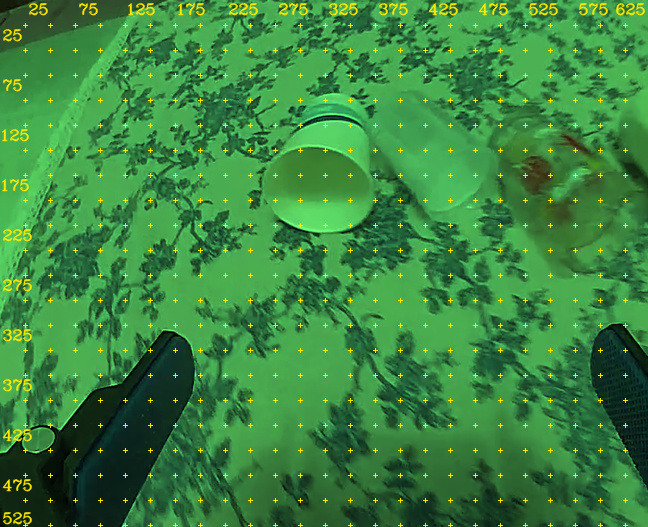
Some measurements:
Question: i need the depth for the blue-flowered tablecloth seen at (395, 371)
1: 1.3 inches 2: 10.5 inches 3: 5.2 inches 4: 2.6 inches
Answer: 2

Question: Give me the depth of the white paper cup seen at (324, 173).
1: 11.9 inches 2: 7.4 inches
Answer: 1

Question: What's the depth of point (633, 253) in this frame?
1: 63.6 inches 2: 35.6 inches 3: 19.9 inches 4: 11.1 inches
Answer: 4

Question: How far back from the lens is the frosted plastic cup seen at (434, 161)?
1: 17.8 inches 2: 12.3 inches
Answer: 2

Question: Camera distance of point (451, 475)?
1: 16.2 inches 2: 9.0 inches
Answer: 2

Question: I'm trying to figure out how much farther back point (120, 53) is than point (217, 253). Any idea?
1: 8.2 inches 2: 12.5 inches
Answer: 1

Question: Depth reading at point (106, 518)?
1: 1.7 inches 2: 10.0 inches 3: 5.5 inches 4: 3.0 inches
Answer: 4

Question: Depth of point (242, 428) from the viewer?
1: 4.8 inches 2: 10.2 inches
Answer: 2

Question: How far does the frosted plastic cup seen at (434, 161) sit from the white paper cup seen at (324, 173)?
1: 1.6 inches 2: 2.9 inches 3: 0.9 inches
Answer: 2

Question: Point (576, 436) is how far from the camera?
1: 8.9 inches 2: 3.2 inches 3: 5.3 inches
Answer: 1

